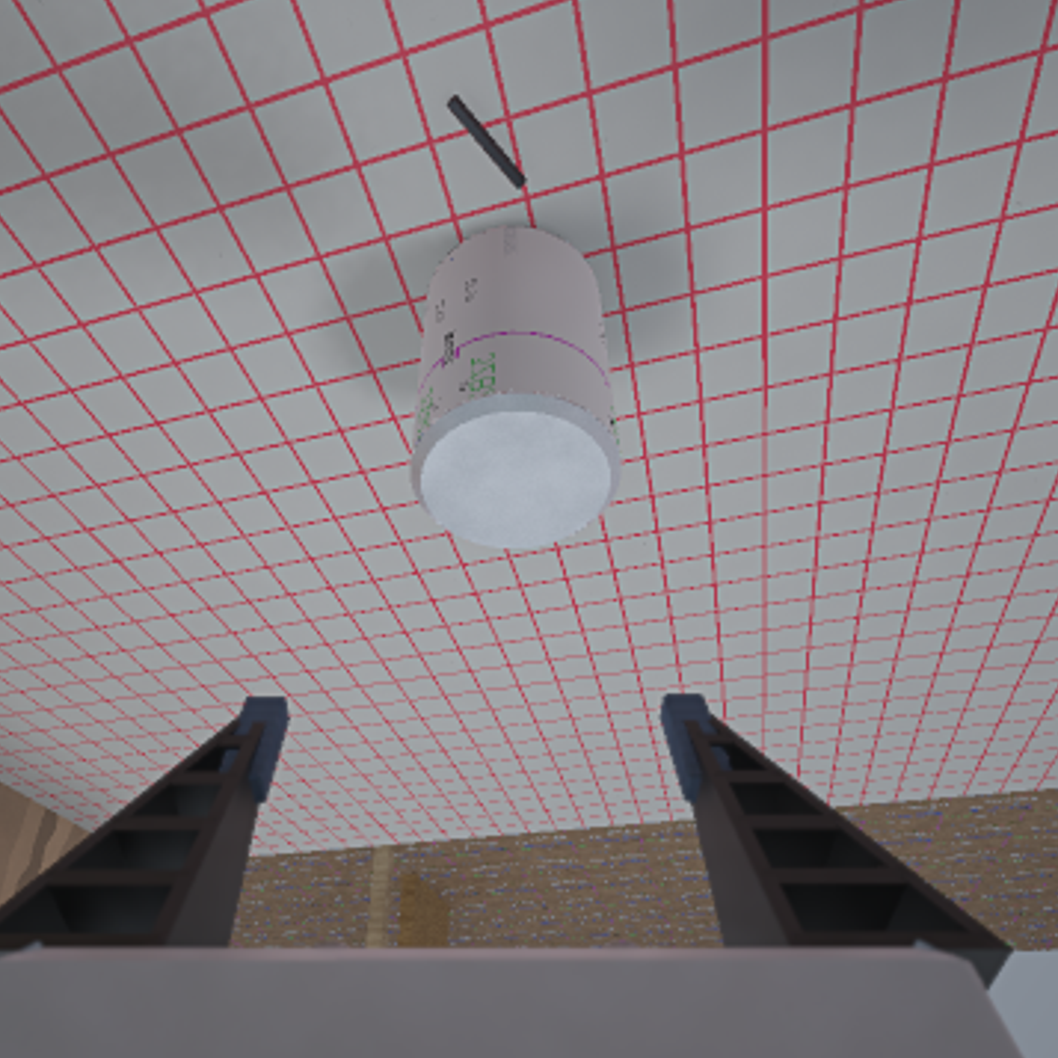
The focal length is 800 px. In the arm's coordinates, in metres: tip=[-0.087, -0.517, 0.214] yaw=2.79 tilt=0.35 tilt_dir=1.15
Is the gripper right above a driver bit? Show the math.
Driver bit: pixel (487, 143)
Going straight down, the gripper lands at: (485, 171)
Gap right in the picture: about 0.001 m
Gap up in the picture: about 0.011 m
Picture right, in the arm's axes = (cos(yaw), sin(yaw)) = (cos(2.79), sin(2.79)) = (-0.939, 0.344)
Picture up, in the arm's axes = (-sin(yaw), cos(yaw)) = (-0.344, -0.939)
Move = gap right * picture right + gap up * picture up = 0.001 * (-0.939, 0.344) + 0.011 * (-0.344, -0.939) = (-0.005, -0.010) m
Target = tip + move = (-0.087, -0.517) + (-0.005, -0.010) = (-0.092, -0.527) m
Length of the move = sqrt((-0.005)^2 + (-0.010)^2) = 0.011 m
Lined up (within 0.02 m)? 0.011 < 0.02, so yes
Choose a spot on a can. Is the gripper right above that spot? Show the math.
Can: pixel (514, 392)
Going straight down, the gripper lands at: (485, 171)
Gap right in the picture: about 0.010 m
Gap up in the picture: about -0.020 m
Picture right, in the arm's axes = (cos(yaw), sin(yaw)) = (cos(2.79), sin(2.79)) = (-0.939, 0.344)
Picture up, in the arm's axes = (-sin(yaw), cos(yaw)) = (-0.344, -0.939)
Move = gap right * picture right + gap up * picture up = 0.010 * (-0.939, 0.344) + (-0.020) * (-0.344, -0.939) = (-0.003, 0.022) m
Target = tip + move = (-0.087, -0.517) + (-0.003, 0.022) = (-0.090, -0.495) m
Length of the move = sqrt((-0.003)^2 + 0.022^2) = 0.022 m
Lined up (within 0.02 m)? 0.022 >= 0.02, so no
